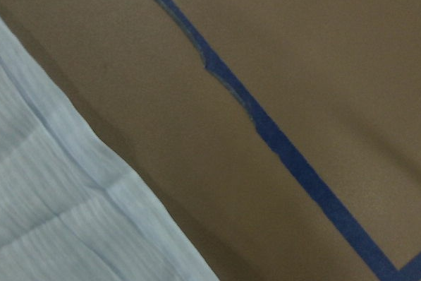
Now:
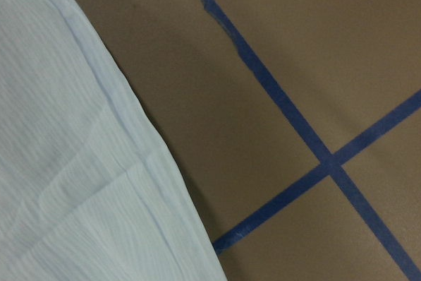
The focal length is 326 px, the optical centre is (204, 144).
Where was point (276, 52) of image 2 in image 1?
[310, 127]
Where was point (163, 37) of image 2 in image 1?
[147, 109]
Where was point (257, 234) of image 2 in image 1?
out of view
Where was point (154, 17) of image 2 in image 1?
[133, 80]
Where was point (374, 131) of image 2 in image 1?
out of view
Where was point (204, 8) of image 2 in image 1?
[205, 68]
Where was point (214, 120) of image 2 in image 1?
[225, 226]
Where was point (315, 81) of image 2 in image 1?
[367, 166]
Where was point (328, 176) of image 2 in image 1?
out of view
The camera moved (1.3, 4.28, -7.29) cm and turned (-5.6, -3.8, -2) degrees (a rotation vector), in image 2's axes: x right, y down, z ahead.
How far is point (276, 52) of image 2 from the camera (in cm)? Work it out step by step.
In image 1: (310, 127)
Lens distortion: small
With the camera's turn undone = (310, 127) rotated by (5.6, 3.8, 2) degrees = (337, 98)
Parallax in x = 337 - 276 = 61 px
Pixels from centre = 337 - 204 = 133 px
Depth = (focal length · move right - pixels from centre · move ahead) / parallax = (326 · 1.3 - 133 · (-7.29)) / 61 = (423.8 - (-969.57)) / 61 = 1393.37 / 61 = 22.8 cm
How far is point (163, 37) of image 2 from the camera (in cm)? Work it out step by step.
In image 1: (147, 109)
Lens distortion: small
With the camera's turn undone = (147, 109) rotated by (5.6, 3.8, 2) degrees = (170, 75)
Parallax in y = 75 - 37 = 38 px
Pixels from centre = 75 - 144 = -69 px
Depth = (focal length · move down - pixels from centre · move ahead) / parallax = (326 · 4.28 - (-69) · (-7.29)) / 38 = (1395.28 - 503.01) / 38 = 892.27 / 38 = 23.5 cm
